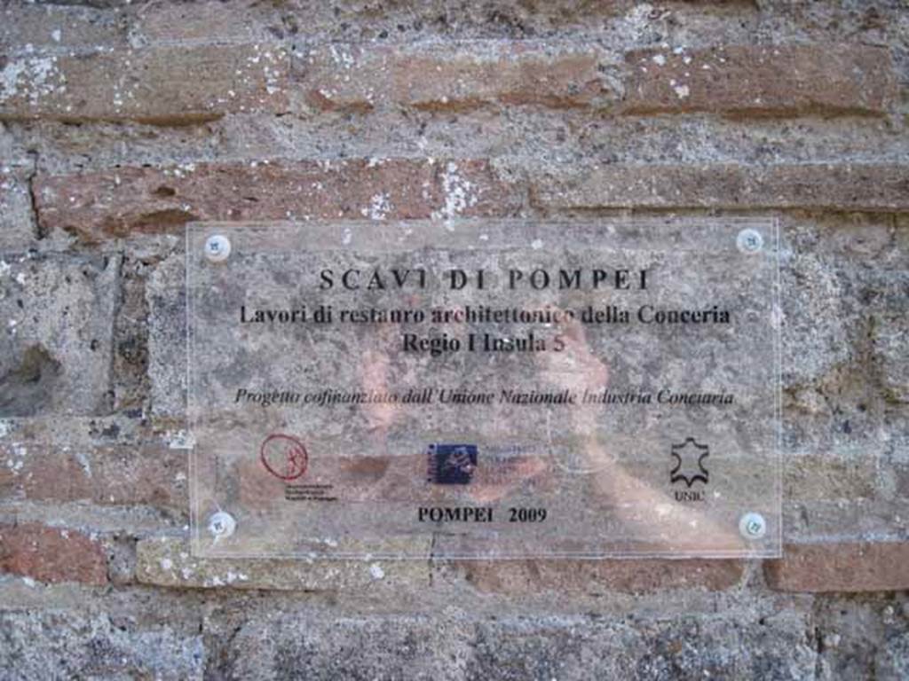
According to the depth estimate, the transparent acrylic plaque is 91 cm from the camera.
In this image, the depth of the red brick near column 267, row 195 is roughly 92 cm.
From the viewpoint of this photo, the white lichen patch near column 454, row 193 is 91 cm away.
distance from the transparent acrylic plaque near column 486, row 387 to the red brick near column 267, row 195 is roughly 17 cm
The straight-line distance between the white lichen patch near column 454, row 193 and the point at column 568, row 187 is 7 cm.
